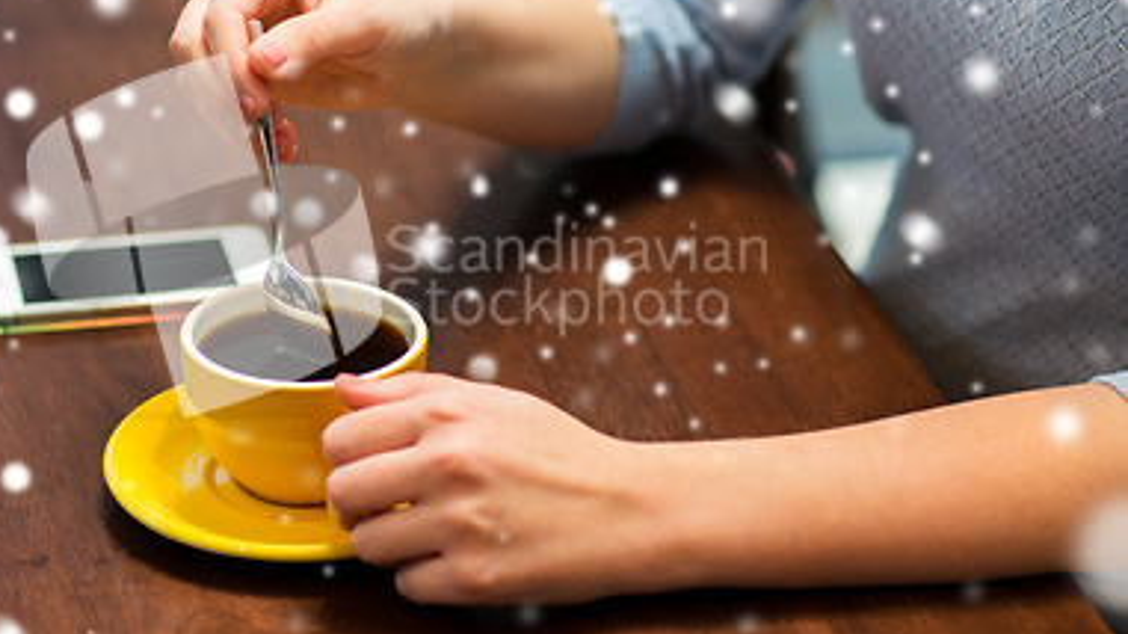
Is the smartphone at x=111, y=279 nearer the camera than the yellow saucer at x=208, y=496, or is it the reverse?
The yellow saucer
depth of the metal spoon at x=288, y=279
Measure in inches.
Around 32.9 in
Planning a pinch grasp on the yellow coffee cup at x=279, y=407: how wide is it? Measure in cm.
Around 8.6 cm
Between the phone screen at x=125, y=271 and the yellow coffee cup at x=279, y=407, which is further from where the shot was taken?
The phone screen
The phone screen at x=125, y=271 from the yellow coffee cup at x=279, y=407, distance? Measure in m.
Around 0.200 m
